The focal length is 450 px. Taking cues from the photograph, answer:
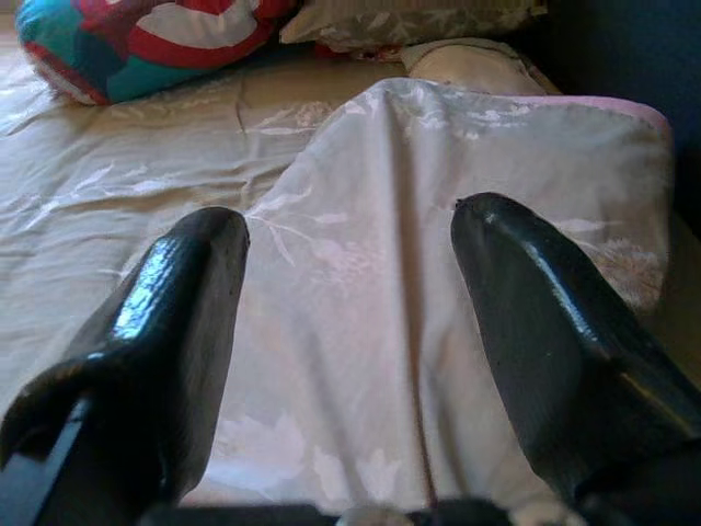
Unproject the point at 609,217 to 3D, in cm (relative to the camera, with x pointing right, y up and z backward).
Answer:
(20.0, 3.2, -33.4)

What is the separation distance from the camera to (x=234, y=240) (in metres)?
0.090

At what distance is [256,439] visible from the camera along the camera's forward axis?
26.0cm

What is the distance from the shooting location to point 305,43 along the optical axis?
0.852 metres

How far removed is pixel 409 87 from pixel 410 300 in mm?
331

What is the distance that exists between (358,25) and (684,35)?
449 mm

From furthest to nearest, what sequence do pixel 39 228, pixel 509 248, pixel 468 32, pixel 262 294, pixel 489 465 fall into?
pixel 468 32, pixel 39 228, pixel 262 294, pixel 489 465, pixel 509 248

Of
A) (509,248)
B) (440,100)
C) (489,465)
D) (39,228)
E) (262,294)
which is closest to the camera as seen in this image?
(509,248)

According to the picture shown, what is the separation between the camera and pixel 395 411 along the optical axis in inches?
9.99

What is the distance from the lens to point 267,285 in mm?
357

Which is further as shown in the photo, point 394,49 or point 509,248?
point 394,49

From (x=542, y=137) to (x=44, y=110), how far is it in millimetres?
879

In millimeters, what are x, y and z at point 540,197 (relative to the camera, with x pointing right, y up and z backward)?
(157, 50, -358)

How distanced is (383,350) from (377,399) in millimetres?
34

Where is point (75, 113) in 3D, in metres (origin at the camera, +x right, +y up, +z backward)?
(-0.503, 0.268, -0.809)

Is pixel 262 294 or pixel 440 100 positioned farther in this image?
pixel 440 100

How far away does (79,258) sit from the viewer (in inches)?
22.22

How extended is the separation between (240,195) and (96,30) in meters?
0.396

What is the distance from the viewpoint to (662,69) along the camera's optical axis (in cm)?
47.9

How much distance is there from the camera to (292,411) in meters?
0.271

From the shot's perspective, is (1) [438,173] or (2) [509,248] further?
(1) [438,173]

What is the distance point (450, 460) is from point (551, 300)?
19.1cm

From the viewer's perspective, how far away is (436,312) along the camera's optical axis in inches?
11.75
